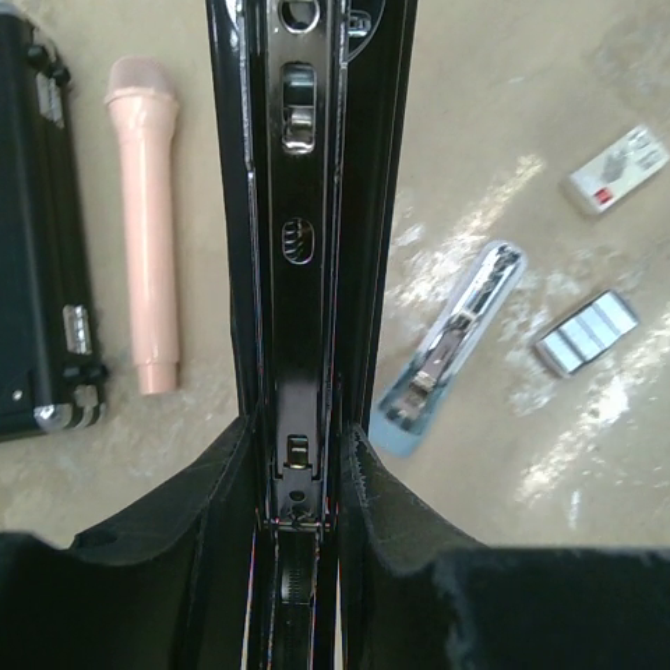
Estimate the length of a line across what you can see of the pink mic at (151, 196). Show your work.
True span ≈ 22.8 cm
Opposite edges: (137, 58), (172, 389)
Span in the image = √((172 − 137)² + (389 − 58)²) = 333 px
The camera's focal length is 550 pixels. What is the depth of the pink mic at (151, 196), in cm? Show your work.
Distance from the camera = focal length × true span ÷ span in the image = 550 × 22.8 ÷ 333 = 37.7 cm
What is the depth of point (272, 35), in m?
0.087
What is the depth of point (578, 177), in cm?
34.1
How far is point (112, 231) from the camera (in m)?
0.405
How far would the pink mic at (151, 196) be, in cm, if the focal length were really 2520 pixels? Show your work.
Distance from the camera = focal length × true span ÷ span in the image = 2520 × 22.8 ÷ 333 = 172.5 cm
